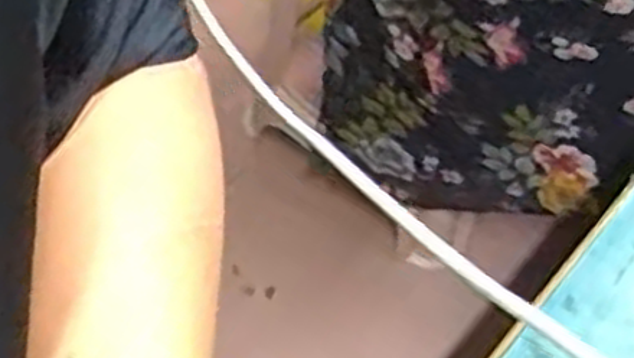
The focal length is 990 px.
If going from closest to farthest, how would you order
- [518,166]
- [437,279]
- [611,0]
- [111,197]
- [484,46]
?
[111,197] < [611,0] < [484,46] < [518,166] < [437,279]

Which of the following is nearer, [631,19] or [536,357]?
[536,357]

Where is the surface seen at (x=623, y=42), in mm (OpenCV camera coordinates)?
(259, -116, 825)

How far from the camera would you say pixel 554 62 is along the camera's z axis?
88.5 centimetres

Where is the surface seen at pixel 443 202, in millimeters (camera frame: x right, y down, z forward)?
(143, 27, 1117)

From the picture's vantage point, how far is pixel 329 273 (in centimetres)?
117.1

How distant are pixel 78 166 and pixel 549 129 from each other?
69.5cm

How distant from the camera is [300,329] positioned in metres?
1.175

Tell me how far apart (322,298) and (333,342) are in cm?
5.5

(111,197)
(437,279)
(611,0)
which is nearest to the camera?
(111,197)

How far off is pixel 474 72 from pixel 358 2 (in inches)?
5.34

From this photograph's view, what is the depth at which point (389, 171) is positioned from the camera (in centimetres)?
111.1

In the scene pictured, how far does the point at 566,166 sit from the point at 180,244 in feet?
2.370

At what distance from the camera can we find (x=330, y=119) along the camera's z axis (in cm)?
110.7

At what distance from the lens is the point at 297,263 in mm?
1182

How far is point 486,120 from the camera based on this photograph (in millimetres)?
994

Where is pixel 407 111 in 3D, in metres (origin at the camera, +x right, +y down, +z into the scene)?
(0.095, -0.070, 1.039)

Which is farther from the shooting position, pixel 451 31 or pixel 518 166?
pixel 518 166

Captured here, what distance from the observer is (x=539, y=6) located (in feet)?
2.745

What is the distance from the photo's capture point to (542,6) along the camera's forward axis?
0.835 meters

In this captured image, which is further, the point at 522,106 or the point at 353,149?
the point at 353,149

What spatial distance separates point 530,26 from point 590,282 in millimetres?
474

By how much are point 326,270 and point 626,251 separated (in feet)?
2.472
